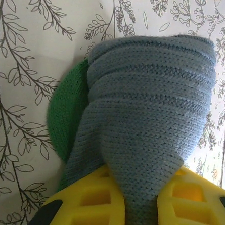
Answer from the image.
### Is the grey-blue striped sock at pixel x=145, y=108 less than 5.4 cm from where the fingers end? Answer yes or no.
Yes

